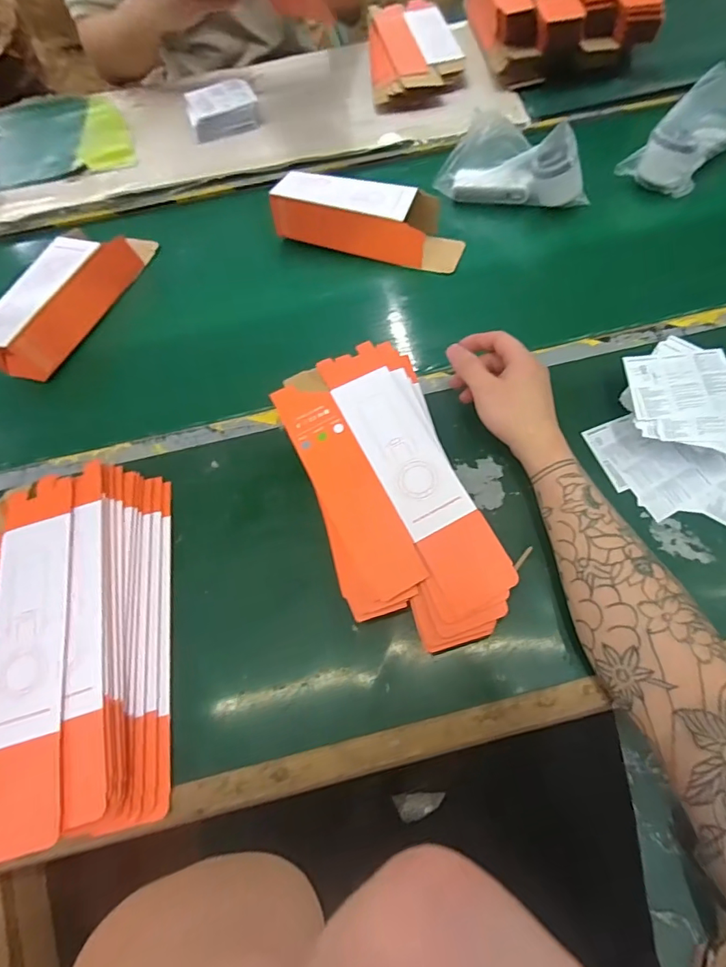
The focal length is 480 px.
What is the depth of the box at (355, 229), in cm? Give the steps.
Edge pixels: (269, 202), (464, 243)
Physical size ≈ 25.5 cm
Size in pixels = sqrt((464 - 269)^2 + (243 - 202)^2) = 199 px
Distance = focal length * physical size / size in pixels = 480 * 25.5 / 199 = 61.5 cm
